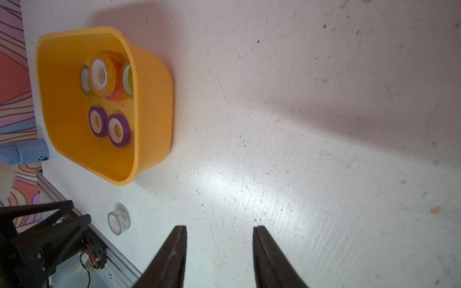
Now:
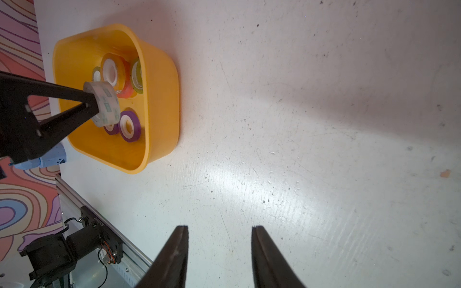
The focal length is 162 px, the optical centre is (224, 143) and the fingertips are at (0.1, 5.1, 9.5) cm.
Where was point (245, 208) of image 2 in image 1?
[236, 224]
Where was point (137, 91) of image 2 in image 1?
[128, 95]
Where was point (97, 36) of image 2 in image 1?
[86, 36]
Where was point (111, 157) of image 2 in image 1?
[97, 163]
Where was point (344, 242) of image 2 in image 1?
[333, 267]
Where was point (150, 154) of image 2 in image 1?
[139, 167]
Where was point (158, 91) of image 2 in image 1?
[149, 99]
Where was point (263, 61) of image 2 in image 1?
[262, 78]
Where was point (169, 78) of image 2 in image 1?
[162, 86]
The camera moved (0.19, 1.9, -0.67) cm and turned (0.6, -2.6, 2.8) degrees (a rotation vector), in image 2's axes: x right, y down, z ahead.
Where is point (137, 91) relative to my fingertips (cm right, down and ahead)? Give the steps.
Match in image 1: (128, 95)
Lens distortion: small
With the camera's turn undone = (128, 95) rotated by (-0.6, 2.6, -2.8) degrees = (136, 102)
Disparity in y = 102 - 91 = 11 px
Pixels from centre = 102 - 143 = -41 px
Depth = (focal length × move down - pixels from centre × move ahead) / disparity = (162 × 1.9 - (-41) × (-0.67)) / 11 = (307.8 - 27.47) / 11 = 280.33 / 11 = 25.5 cm
Right of the camera ≈ -13.7 cm
Down from the camera ≈ -7.7 cm
Offset = (right, down, depth) - fingertips = (-13.7, -7.7, 25.5) - (0.1, 5.1, 9.5) = (-13.8, -12.8, 16.0) cm
Between the fingers? no
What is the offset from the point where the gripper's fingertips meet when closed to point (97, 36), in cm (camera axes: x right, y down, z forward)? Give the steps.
Match in image 1: (86, 36)
Lens distortion: small, but non-square pixels can throw off triangulation
Depth by eye ≈ 20.7 cm
Right of the camera ≈ -16.2 cm
Down from the camera ≈ -12.8 cm
Offset = (right, down, depth) - fingertips = (-16.2, -12.8, 20.7) - (0.1, 5.1, 9.5) = (-16.3, -17.9, 11.2) cm
Between the fingers? no
